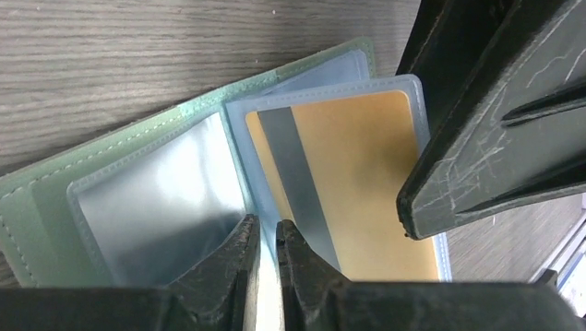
> Under 20 cm from the camera, the point at [388, 249]? (Y/N)
Y.
> From where this photo was taken, how far away is the point at [23, 50] (centimetres)?
9.6 cm.
> What distance separates the point at [118, 165] from the camera (centimetres)?
11.0 cm.
